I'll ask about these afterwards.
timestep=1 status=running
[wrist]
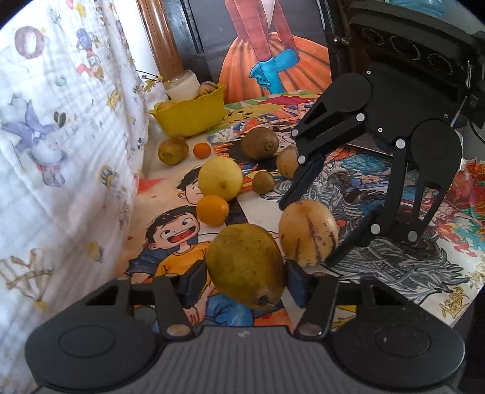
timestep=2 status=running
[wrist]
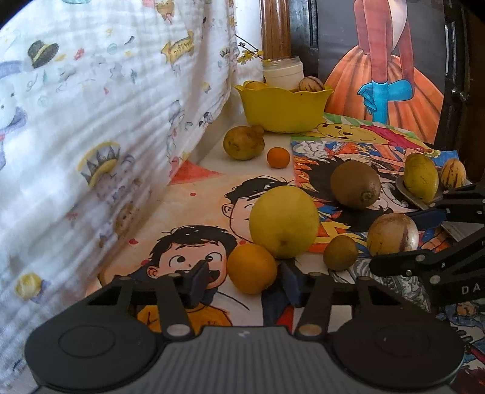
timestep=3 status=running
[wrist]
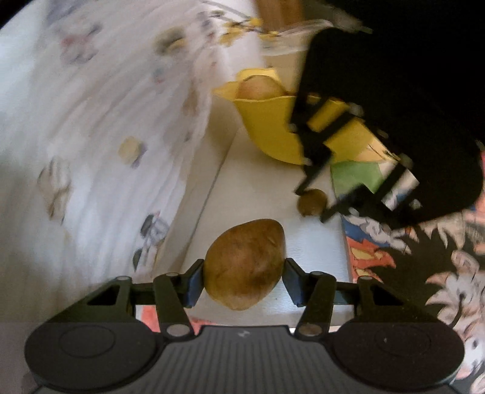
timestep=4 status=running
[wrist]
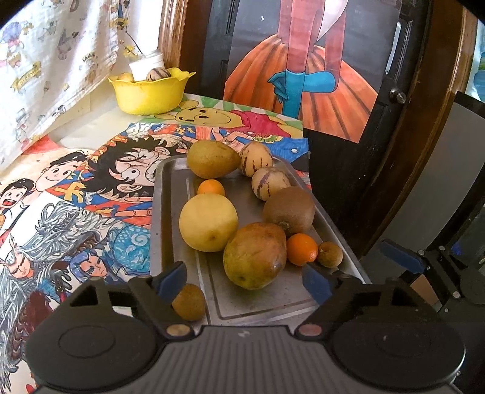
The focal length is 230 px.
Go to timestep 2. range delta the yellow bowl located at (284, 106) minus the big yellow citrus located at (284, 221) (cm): 22.0
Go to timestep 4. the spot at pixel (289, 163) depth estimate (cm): 35.1
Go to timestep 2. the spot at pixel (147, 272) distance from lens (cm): 16.5
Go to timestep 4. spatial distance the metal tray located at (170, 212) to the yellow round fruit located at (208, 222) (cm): 8.0
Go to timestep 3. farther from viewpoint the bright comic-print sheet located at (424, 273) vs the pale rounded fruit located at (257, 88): pale rounded fruit
